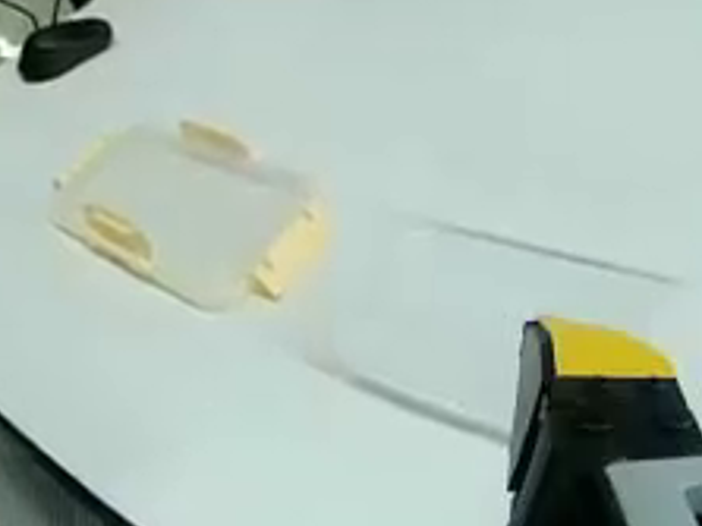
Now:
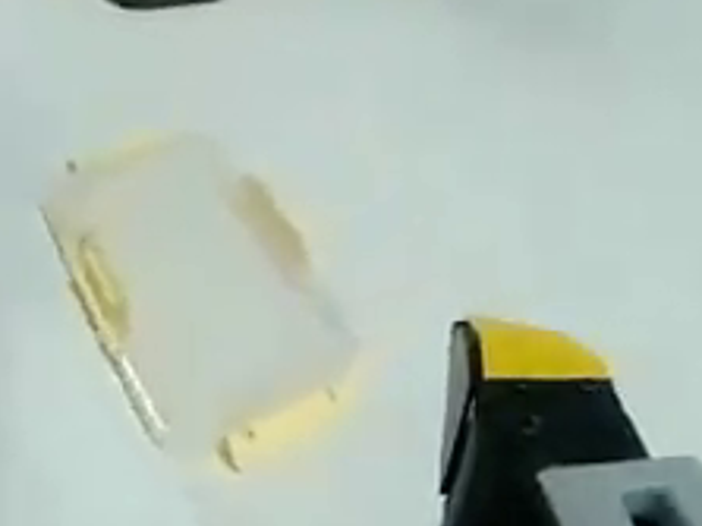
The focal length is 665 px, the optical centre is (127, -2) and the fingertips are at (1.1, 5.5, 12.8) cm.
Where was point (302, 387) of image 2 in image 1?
[285, 220]
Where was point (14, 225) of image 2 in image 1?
[36, 239]
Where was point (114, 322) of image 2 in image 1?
[140, 250]
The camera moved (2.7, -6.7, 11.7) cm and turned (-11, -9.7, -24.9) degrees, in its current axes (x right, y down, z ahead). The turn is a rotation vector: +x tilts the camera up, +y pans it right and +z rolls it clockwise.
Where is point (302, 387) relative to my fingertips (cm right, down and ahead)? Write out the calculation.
Match in image 1: (285, 220)
Lens distortion: too large to triangulate
Depth ≈ 25.5 cm
Right of the camera ≈ 7.9 cm
Down from the camera ≈ 17.5 cm
Offset = (right, down, depth) - fingertips = (7.9, 17.5, 25.5) - (1.1, 5.5, 12.8) = (6.8, 12.0, 12.7) cm
Between the fingers? no
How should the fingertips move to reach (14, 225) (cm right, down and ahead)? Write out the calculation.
Match in image 1: (36, 239)
Lens distortion: small
With the camera's turn undone = (36, 239) rotated by (11, 9.7, 24.9) degrees = (87, 70)
Shift in y = 70 - 225 = -155 px
Pixels from centre = 70 - (-2) = 72 px
Depth = (focal length × move down - pixels from centre × move ahead) / shift = (665 × (-6.7) - 72 × 11.7) / (-155) = (-4455.5 - 842.4) / (-155) = -5297.9 / (-155) = 34.2 cm
Right of the camera ≈ -6.1 cm
Down from the camera ≈ 12.3 cm
Offset = (right, down, depth) - fingertips = (-6.1, 12.3, 34.2) - (1.1, 5.5, 12.8) = (-7.2, 6.8, 21.4) cm
Between the fingers? no
